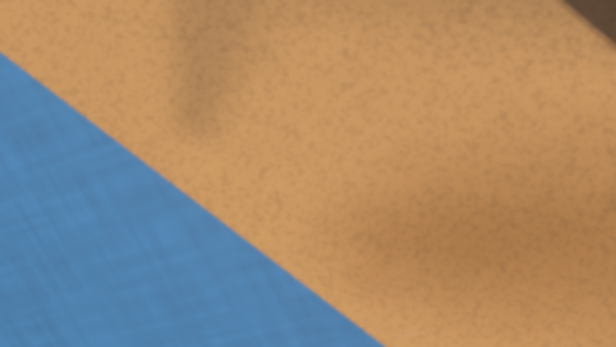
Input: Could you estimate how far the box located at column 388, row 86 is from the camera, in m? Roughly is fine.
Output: 0.18m.
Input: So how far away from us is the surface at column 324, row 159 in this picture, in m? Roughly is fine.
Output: About 0.19m.
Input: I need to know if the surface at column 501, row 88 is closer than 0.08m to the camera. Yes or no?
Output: no
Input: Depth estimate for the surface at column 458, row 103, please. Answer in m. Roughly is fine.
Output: Maybe 0.18m.
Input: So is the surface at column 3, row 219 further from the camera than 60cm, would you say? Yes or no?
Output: no
